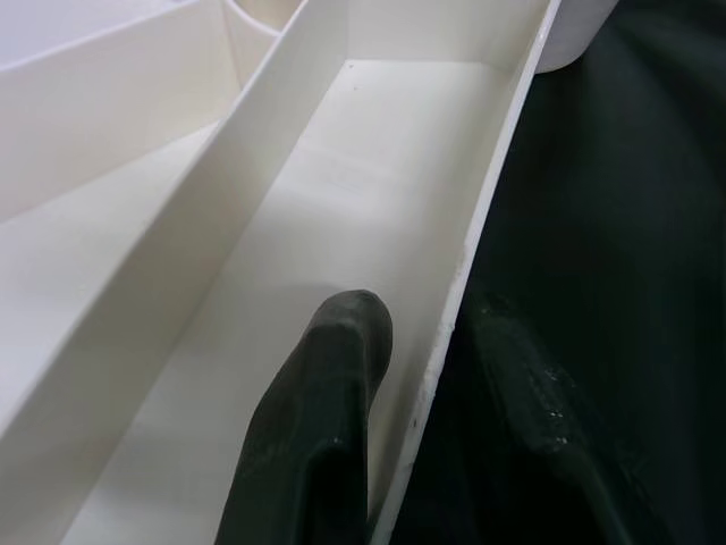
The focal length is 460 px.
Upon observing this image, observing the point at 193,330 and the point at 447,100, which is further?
the point at 447,100

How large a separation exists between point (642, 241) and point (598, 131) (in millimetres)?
59

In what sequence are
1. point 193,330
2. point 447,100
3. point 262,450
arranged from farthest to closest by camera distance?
point 447,100 → point 193,330 → point 262,450

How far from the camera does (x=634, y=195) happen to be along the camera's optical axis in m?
0.186

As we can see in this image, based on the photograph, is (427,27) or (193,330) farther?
(427,27)

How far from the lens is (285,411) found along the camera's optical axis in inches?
2.48

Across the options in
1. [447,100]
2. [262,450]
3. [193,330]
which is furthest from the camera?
[447,100]

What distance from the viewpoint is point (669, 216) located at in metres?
0.182

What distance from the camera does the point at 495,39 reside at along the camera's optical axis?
180 mm

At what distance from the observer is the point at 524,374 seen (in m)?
0.063

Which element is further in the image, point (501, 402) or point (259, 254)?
point (259, 254)

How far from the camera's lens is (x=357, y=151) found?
17.8 centimetres

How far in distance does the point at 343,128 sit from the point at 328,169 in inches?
0.93

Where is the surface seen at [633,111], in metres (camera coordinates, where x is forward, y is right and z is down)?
(0.212, 0.124, -0.074)

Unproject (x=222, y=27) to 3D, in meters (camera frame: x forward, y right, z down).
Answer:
(0.176, -0.055, -0.094)

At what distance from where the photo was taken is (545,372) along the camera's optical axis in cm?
6.3

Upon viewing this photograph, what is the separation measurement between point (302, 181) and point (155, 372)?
83 mm

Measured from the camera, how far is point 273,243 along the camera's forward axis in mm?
154

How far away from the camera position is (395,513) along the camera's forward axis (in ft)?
0.225

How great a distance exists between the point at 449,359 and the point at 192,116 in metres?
0.154

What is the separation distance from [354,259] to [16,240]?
12.2 cm

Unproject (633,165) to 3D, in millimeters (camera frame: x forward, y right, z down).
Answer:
(196, 115, -46)
